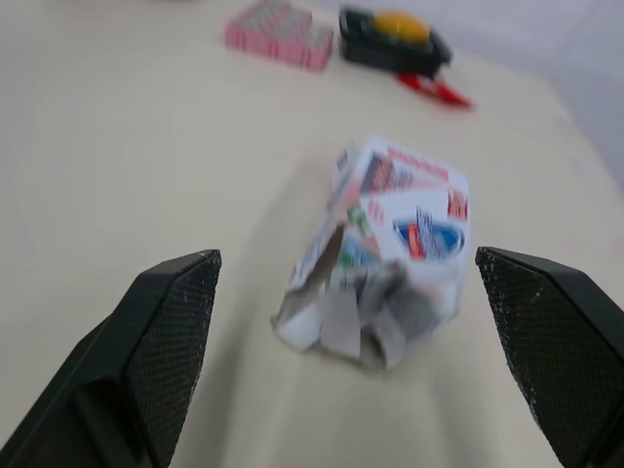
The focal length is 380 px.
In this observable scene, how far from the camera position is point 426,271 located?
118mm

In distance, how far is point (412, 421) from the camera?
0.410 ft

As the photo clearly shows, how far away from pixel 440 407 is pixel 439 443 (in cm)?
1.2

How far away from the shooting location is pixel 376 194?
14.9 centimetres

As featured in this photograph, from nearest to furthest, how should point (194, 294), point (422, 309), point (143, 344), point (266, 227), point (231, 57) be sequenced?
point (143, 344) < point (194, 294) < point (422, 309) < point (266, 227) < point (231, 57)

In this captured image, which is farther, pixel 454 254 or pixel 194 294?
pixel 454 254

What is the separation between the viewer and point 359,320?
12.7 cm

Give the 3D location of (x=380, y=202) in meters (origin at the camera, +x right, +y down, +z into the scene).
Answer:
(0.026, -0.013, 0.145)

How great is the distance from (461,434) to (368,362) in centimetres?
3.7

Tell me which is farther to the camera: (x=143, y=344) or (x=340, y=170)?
(x=340, y=170)

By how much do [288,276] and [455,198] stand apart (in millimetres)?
74

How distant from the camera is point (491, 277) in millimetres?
96

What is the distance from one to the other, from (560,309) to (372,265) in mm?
59

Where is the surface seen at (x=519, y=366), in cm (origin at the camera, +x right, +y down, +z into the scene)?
(4.5, 2.9, 8.3)

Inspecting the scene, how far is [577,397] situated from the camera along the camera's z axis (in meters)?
0.06

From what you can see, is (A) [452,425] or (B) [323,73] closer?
(A) [452,425]

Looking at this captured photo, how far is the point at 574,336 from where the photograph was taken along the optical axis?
65mm

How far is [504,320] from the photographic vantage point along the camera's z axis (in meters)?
0.09

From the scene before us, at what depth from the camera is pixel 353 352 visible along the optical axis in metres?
0.13

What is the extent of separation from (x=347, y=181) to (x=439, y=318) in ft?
0.23

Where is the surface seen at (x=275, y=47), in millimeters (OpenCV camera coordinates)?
(-35, -171, 344)

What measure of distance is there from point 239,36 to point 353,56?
0.11 meters

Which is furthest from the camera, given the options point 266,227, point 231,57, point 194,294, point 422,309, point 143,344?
point 231,57
